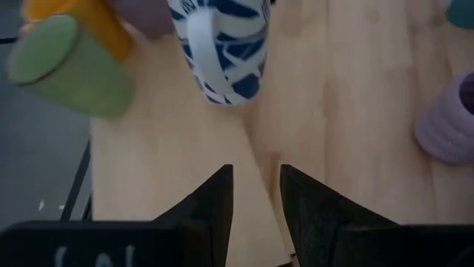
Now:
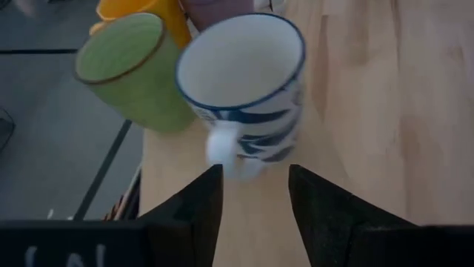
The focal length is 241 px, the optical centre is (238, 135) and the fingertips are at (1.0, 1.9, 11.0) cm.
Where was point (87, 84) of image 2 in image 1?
[23, 86]
